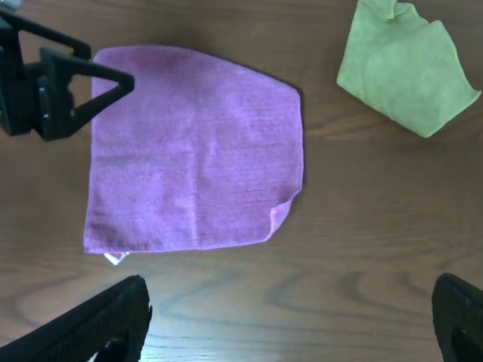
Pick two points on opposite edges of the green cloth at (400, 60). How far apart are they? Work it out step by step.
Actual size: about 20.2 cm
Edges: (351, 30), (469, 104)
Apparent size = sqrt((469 - 351)^2 + (104 - 30)^2) = 139 px
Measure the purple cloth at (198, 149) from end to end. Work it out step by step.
Actual size: about 29.0 cm
Edges: (92, 149), (302, 149)
Apparent size = 302 - 92 = 210 px
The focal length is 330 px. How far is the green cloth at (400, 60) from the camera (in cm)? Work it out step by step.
Distance = focal length * actual size / apparent size = 330 * 20.2 / 139 = 48.0 cm
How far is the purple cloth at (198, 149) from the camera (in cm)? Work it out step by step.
Distance = focal length * actual size / apparent size = 330 * 29.0 / 210 = 45.6 cm
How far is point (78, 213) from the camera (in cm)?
43.1
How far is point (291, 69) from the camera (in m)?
0.483
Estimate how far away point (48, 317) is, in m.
0.404
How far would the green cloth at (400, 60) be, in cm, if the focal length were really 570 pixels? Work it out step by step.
Distance = focal length * actual size / apparent size = 570 * 20.2 / 139 = 82.8 cm
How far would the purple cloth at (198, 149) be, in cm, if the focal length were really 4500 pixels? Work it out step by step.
Distance = focal length * actual size / apparent size = 4500 * 29.0 / 210 = 621.4 cm
